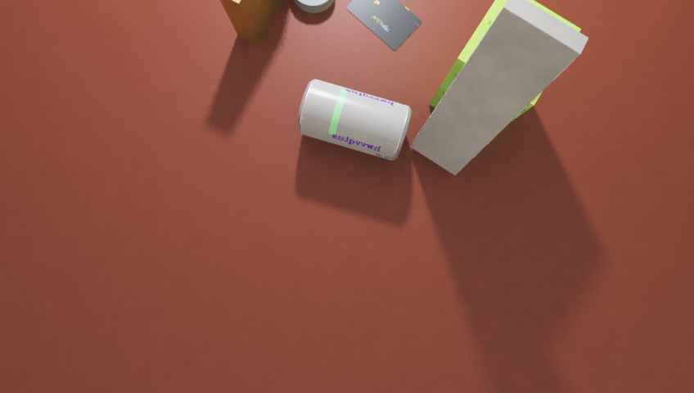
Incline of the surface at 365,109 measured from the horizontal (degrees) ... 12
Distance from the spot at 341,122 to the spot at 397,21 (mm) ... 178
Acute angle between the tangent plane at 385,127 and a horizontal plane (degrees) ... 12
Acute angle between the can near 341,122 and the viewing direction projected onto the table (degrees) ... 78
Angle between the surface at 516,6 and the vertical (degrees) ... 73
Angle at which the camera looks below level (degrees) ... 84
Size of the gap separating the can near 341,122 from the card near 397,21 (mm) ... 84
